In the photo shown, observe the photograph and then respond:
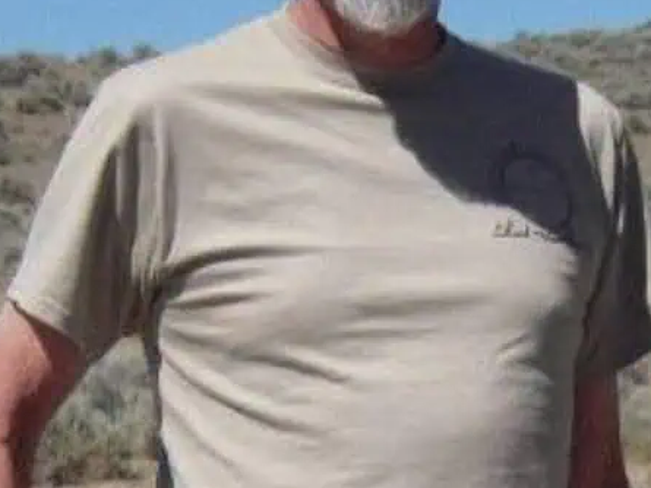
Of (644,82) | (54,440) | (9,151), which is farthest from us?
(644,82)

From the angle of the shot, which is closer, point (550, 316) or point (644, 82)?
point (550, 316)

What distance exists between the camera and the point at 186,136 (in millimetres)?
2627

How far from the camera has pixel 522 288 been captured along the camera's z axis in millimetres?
2646

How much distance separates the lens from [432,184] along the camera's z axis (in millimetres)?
2650

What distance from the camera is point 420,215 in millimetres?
2623

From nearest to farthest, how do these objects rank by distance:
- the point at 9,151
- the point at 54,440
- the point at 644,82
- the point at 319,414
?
the point at 319,414, the point at 54,440, the point at 9,151, the point at 644,82

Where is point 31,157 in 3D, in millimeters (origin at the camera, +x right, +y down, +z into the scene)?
(-4647, -1388, 36568)

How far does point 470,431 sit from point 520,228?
0.27 m

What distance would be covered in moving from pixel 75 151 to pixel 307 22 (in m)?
0.33

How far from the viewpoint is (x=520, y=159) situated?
273 centimetres

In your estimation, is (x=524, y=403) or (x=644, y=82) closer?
(x=524, y=403)

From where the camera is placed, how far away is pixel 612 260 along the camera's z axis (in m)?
2.88

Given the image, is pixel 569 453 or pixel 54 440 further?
pixel 54 440

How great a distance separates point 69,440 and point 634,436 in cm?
383

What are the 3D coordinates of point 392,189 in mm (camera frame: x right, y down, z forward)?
(78, -64, 2632)

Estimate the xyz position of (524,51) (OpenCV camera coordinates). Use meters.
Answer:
(4.45, -4.32, 50.55)

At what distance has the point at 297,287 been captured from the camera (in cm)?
257

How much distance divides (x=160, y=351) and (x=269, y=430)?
0.21 m

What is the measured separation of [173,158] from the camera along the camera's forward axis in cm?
263

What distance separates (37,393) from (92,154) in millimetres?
285

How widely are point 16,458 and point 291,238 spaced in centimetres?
40

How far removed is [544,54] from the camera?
1971 inches
